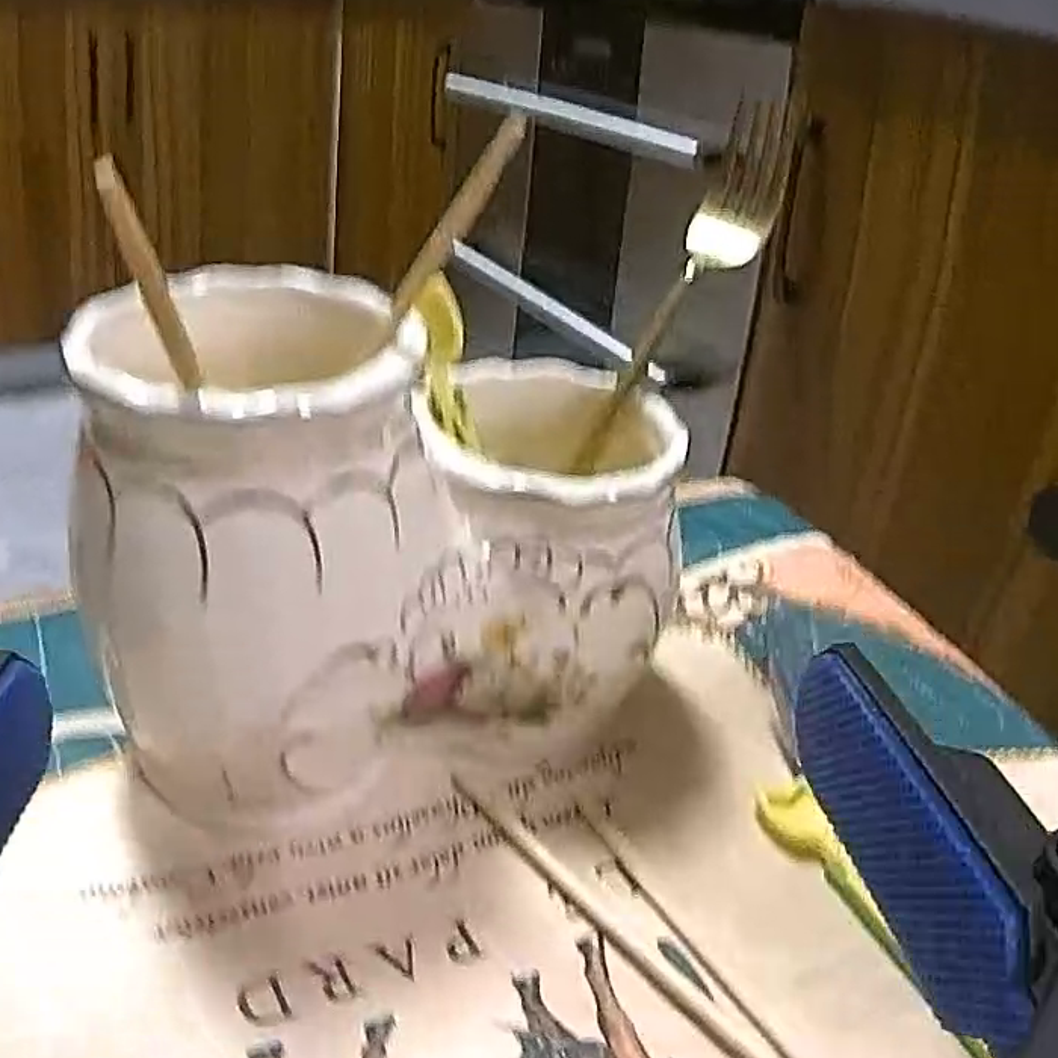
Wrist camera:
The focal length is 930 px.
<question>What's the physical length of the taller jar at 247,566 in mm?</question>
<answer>Around 142 mm.</answer>
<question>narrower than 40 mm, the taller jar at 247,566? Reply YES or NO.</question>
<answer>NO.</answer>
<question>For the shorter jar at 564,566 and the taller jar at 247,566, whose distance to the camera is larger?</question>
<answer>The shorter jar.</answer>
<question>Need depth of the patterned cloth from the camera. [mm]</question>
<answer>Around 168 mm.</answer>
